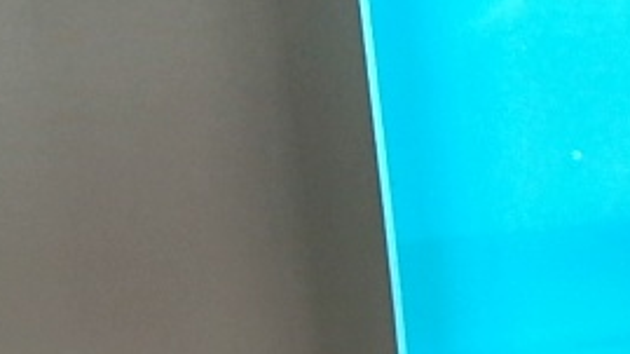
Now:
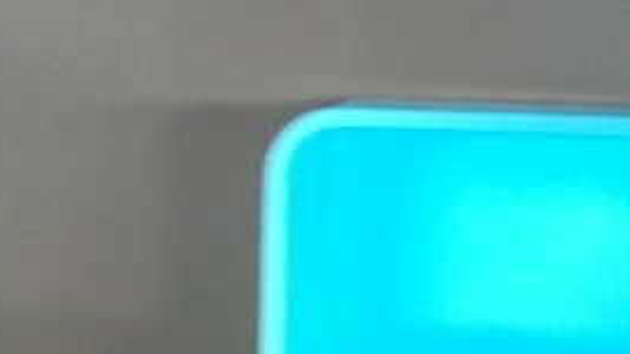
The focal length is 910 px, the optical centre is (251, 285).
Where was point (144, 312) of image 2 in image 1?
[257, 67]
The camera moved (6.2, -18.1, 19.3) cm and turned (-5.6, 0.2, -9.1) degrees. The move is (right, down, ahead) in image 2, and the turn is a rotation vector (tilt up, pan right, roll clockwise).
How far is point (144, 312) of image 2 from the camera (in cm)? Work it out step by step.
In image 1: (257, 67)
Lens distortion: small
Without the rotation = (257, 67) rotated by (5.6, -0.2, 9.1) degrees = (297, -26)
Disparity in y = -26 - 312 = -338 px
Pixels from centre = -26 - 285 = -311 px
Depth = (focal length * move down - pixels from centre * move ahead) / disparity = (910 * (-18.1) - (-311) * 19.3) / (-338) = (-16471 - (-6002.3)) / (-338) = -10468.7 / (-338) = 31.0 cm
